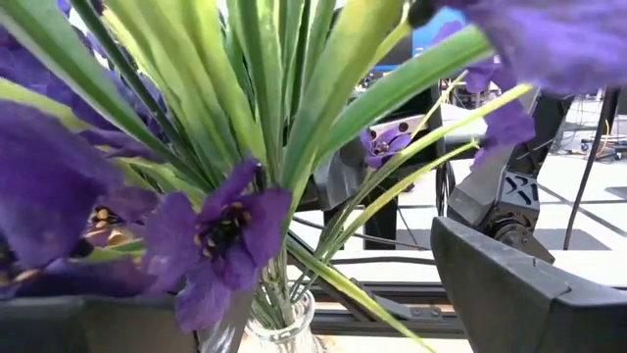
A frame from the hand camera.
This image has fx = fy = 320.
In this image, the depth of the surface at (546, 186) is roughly 121.3 inches.
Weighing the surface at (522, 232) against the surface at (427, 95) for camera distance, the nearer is the surface at (427, 95).
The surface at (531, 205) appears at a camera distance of 12.0 inches.
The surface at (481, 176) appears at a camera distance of 12.9 inches.
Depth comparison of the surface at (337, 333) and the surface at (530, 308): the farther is the surface at (337, 333).
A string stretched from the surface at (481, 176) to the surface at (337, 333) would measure 9.3 inches.
